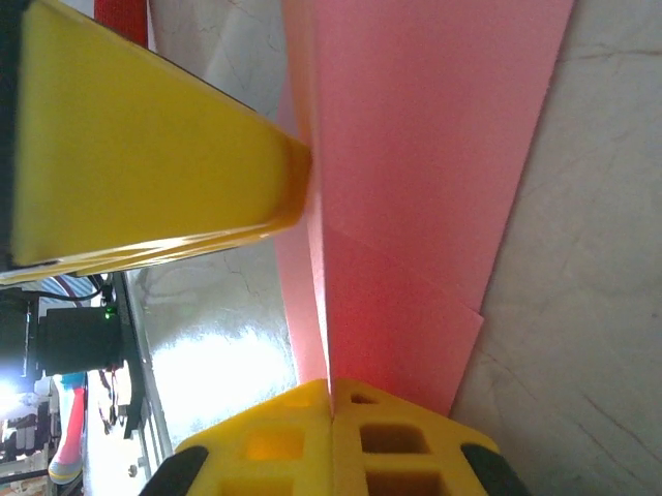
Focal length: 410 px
Input: how far away is pixel (233, 437) from pixel (595, 91)
(in metres)
Output: About 0.078 metres
Input: depth of pixel (431, 28)
(in metres)
Output: About 0.086 metres
Input: Estimate the real-world distance between pixel (411, 36) and pixel (463, 439). (in metres)
Output: About 0.083 metres
Input: Measure pixel (431, 28) to pixel (541, 474), straight line. (in metres)
Output: About 0.087 metres
Input: Need depth of pixel (463, 439) from the camera. (in metres)
Output: About 0.064 metres
Input: Give me the range from the camera to pixel (233, 437). (in metres)
Output: About 0.066 metres
